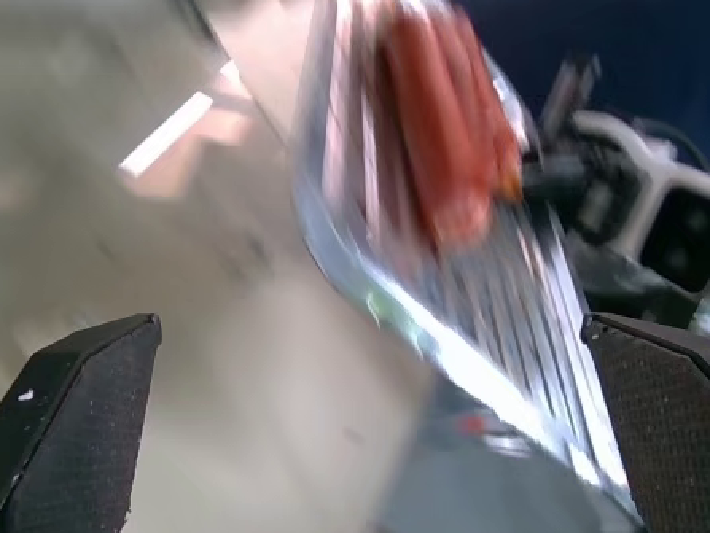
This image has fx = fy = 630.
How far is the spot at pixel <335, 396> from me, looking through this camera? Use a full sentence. Seen from the camera, the spot at pixel <335, 396> lies at a depth of 31.8 centimetres.
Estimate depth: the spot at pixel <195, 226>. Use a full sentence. The spot at pixel <195, 226> has a depth from the camera of 28.5 centimetres.
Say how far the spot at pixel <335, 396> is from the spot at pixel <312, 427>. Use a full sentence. The spot at pixel <335, 396> and the spot at pixel <312, 427> are 2.9 centimetres apart.
